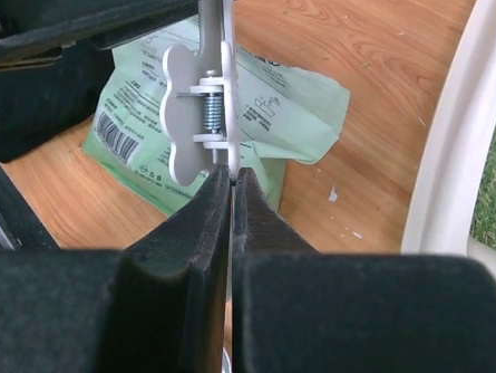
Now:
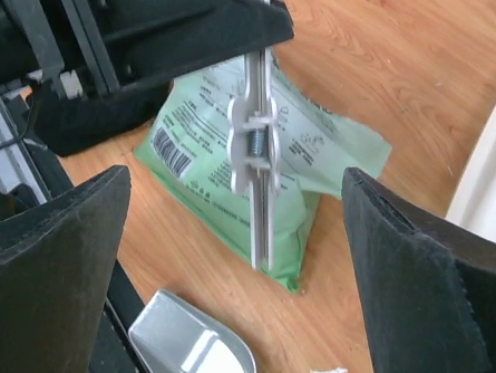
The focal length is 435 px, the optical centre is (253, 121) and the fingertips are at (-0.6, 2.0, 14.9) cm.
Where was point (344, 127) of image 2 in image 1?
[296, 79]
